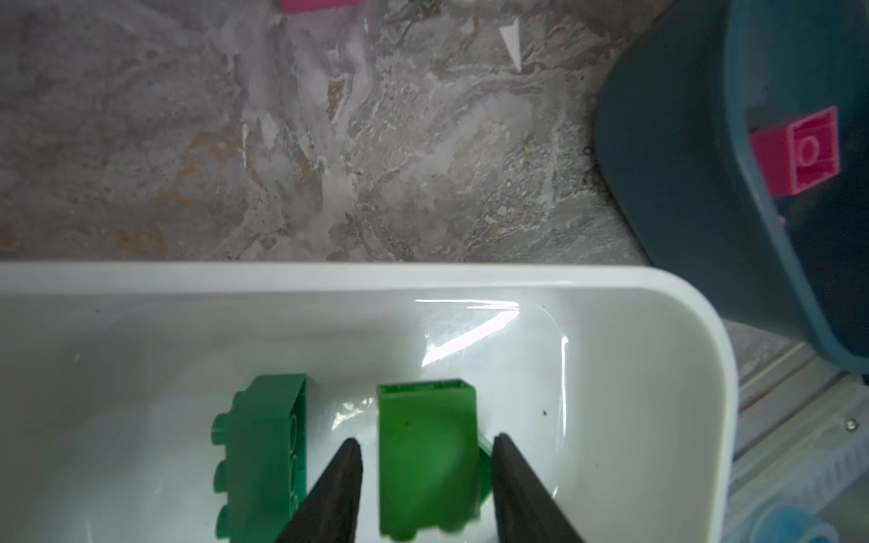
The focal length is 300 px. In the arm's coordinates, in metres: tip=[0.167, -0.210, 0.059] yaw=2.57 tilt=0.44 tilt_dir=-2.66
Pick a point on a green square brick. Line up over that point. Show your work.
Green square brick: at (430, 449)
Where the gripper would land: (422, 456)
Error right in the image: about 0.001 m
Error up in the image: about 0.006 m
Image right, in the arm's axes = (cos(yaw), sin(yaw)) = (cos(2.57), sin(2.57)) = (-0.841, 0.541)
Image up, in the arm's axes = (-sin(yaw), cos(yaw)) = (-0.541, -0.841)
Move = error right * image right + error up * image up = 0.001 * (-0.841, 0.541) + 0.006 * (-0.541, -0.841) = (-0.004, -0.005) m
New position = tip + move = (0.167, -0.210) + (-0.004, -0.005) = (0.163, -0.215) m
Length of the move = sqrt((-0.004)^2 + (-0.005)^2) = 0.006 m
Lined up before moving (within 0.02 m)? 0.006 < 0.02, so yes
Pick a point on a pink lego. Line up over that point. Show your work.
Pink lego: at (780, 150)
Where the gripper would land: (422, 456)
Error right in the image: about 0.187 m
Error up in the image: about 0.105 m
Image right, in the arm's axes = (cos(yaw), sin(yaw)) = (cos(2.57), sin(2.57)) = (-0.841, 0.541)
Image up, in the arm's axes = (-sin(yaw), cos(yaw)) = (-0.541, -0.841)
Move = error right * image right + error up * image up = 0.187 * (-0.841, 0.541) + 0.105 * (-0.541, -0.841) = (-0.214, 0.013) m
New position = tip + move = (0.167, -0.210) + (-0.214, 0.013) = (-0.047, -0.197) m
Length of the move = sqrt((-0.214)^2 + 0.013^2) = 0.214 m
Lined up before moving (within 0.02 m)? 0.214 >= 0.02, so no
